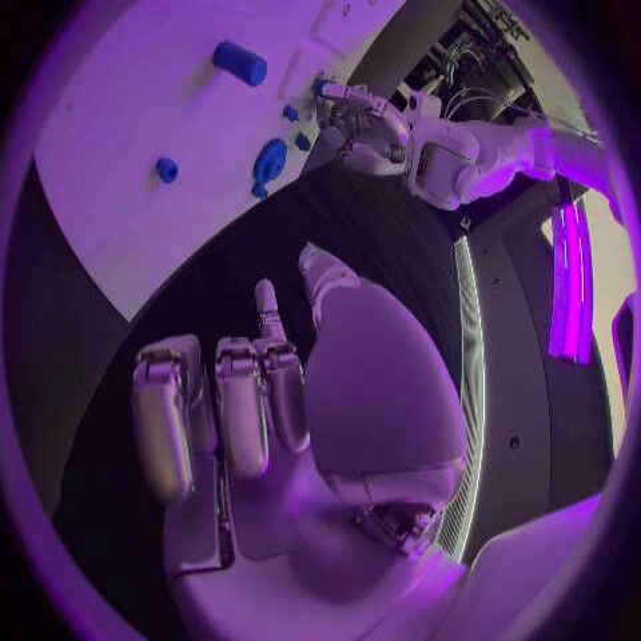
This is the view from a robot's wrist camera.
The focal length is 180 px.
Query: How far into the scene is the point at (286, 122), counting from the camera, in cm? Just the number.
Result: 18.5
Query: How far is the point at (258, 131) from where the picture was taken, in cm? Just the number.
Result: 15.9
Query: please estimate depth for the point at (183, 221)
In cm, please. Just the number.
Result: 15.4
Query: Kindly provide the distance between the point at (258, 131) and the point at (259, 139). In cm, please. Just the number.
Result: 1.3
